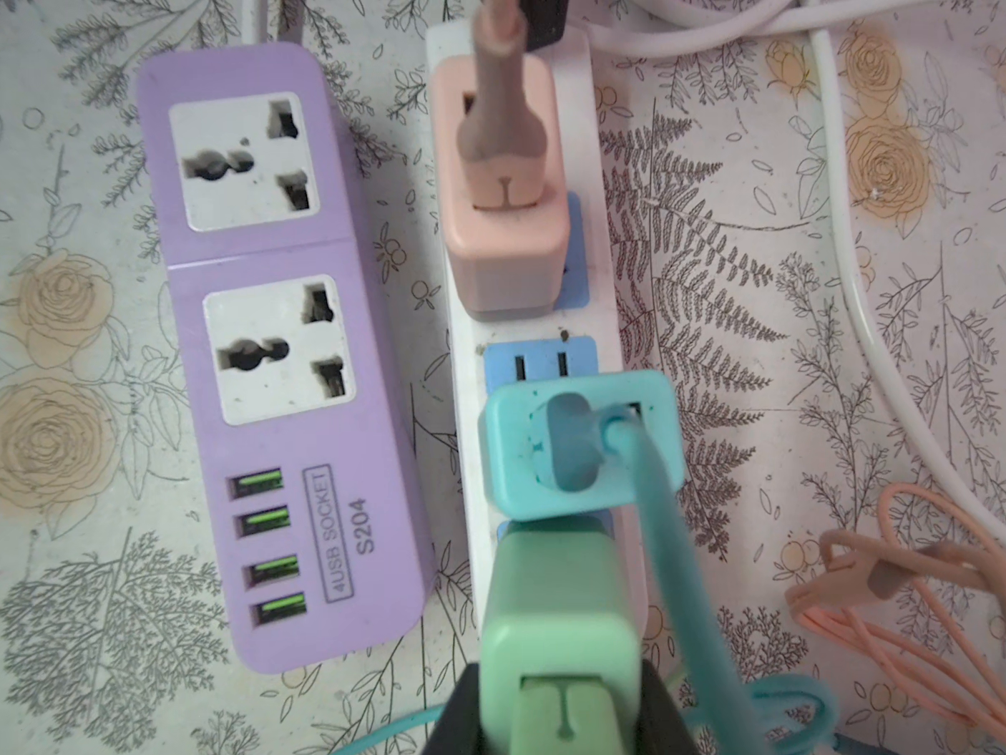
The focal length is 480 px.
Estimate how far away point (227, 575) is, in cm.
12.4
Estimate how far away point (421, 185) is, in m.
0.170
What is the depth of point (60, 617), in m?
0.144
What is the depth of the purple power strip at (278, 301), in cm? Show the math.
Actual size ≈ 15.8 cm
Edge pixels: (232, 48), (342, 653)
Apparent size = √((342 − 232)² + (653 − 48)²) = 615 px
Distance from the camera = focal length × actual size / apparent size = 480 × 15.8 / 615 = 12.3 cm
